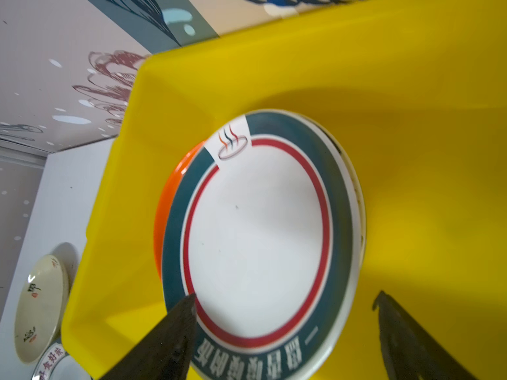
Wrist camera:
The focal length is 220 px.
Fingertips to the orange plate located at 165,205: how far?
1. 35.5 centimeters
2. 17.0 centimeters
Answer: 2
How far away along the pointing direction is the ringed plate located at 260,232 from the gripper fingertips?
1. 3.6 centimeters
2. 1.9 centimeters
3. 6.9 centimeters
Answer: 3
How far should you strafe to line up with the yellow bin located at 450,157?
1. right by 12.3 centimeters
2. left by 12.3 centimeters
Answer: 1
